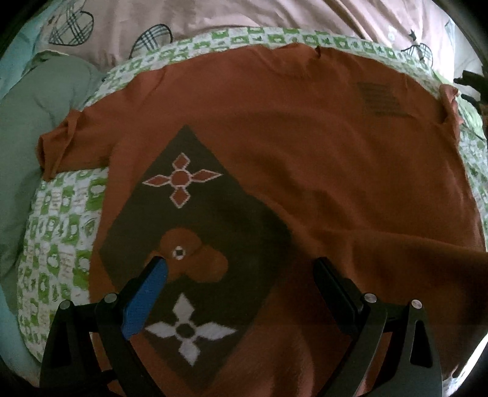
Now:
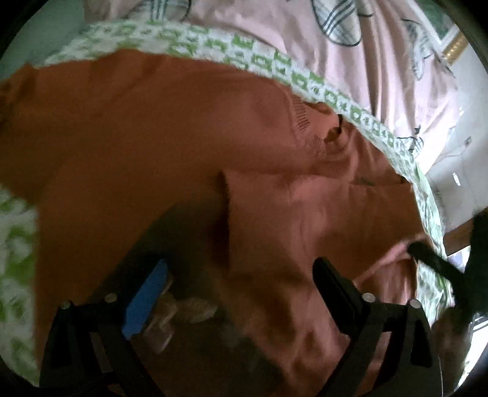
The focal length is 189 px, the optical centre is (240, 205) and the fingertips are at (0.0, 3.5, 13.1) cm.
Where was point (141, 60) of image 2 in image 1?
[154, 75]
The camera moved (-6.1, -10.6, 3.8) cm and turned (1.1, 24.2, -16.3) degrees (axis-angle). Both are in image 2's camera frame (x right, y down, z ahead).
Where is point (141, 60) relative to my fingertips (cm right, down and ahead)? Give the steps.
In image 1: (154, 75)
Lens distortion: too large to triangulate
Estimated depth ≈ 14.5 cm
Right of the camera ≈ -11.3 cm
Down from the camera ≈ -16.5 cm
From the fingertips = (right, down, depth) - fingertips = (-11.3, -16.5, 14.5) - (0.0, 3.5, 13.1) = (-11.3, -20.0, 1.4) cm
If I closed now, would that point be between the fingertips? no
